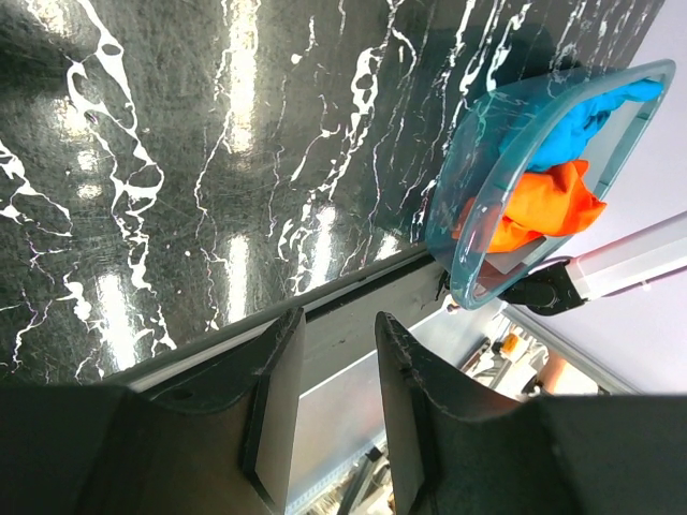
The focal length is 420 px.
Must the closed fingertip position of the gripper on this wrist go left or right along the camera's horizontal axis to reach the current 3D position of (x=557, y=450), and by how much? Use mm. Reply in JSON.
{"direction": "right", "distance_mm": 21}

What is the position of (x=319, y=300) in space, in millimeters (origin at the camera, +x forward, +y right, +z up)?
(404, -25, -38)

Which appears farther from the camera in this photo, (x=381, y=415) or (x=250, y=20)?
(x=381, y=415)

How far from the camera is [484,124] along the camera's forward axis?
0.385m

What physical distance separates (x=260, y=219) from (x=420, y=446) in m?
0.231

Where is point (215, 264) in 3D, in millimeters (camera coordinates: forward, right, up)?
(283, -88, -2)

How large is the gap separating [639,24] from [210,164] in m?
0.636

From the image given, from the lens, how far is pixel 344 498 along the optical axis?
0.932 metres

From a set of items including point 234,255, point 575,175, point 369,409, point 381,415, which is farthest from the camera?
point 381,415

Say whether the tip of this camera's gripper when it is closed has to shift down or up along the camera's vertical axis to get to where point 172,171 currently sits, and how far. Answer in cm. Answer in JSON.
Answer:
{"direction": "up", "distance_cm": 6.8}

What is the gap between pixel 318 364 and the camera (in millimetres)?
470

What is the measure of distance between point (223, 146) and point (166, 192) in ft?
0.134

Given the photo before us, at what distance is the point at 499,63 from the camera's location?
0.383 metres

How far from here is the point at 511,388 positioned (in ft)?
4.561

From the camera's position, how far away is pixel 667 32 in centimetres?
61.0

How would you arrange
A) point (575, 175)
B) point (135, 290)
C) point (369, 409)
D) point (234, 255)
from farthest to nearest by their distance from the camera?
point (369, 409), point (575, 175), point (234, 255), point (135, 290)

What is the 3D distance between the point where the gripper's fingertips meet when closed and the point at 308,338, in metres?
0.283

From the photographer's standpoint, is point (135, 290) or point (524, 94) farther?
point (524, 94)

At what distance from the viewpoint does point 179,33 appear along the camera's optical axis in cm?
18.8

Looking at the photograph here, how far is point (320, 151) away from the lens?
0.291 meters

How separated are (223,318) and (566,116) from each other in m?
0.380

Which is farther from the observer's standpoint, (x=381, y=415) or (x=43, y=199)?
(x=381, y=415)

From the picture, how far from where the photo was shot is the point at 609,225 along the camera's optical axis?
0.758 metres

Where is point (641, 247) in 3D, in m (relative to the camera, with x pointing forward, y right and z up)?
(0.482, 0.345, 0.017)

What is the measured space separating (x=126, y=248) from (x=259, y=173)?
0.090 m

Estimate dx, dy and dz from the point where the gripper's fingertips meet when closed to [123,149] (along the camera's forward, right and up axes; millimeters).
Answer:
(51, -105, 73)

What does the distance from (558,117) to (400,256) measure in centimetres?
20.9
